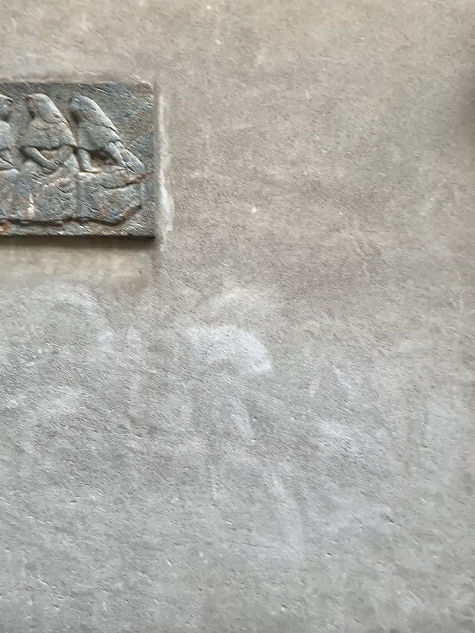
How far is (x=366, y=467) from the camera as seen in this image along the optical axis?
202 cm

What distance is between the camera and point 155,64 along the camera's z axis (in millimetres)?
2049

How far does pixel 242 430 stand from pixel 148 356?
456mm

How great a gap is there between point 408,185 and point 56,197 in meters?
1.35

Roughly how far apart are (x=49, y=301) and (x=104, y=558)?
984 millimetres

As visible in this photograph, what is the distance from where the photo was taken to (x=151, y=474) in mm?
1984

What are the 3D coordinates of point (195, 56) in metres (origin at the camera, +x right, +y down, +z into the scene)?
(-0.16, -0.99, 2.06)

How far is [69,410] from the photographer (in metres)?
1.98

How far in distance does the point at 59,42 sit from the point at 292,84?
36.1 inches

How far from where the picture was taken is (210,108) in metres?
2.05

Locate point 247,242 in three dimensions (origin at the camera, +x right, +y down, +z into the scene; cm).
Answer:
(4, -26, 204)

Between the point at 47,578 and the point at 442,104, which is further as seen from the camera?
the point at 442,104

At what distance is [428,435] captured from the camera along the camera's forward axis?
79.6 inches

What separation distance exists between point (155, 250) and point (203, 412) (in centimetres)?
65

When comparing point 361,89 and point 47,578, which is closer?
point 47,578

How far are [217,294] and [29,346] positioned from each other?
0.73 m

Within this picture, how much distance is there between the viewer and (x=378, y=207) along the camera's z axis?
2.07m

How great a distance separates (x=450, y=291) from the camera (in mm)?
2033

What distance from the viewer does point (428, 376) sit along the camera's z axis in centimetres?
203

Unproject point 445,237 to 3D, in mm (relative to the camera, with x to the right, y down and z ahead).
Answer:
(815, -282, 2055)
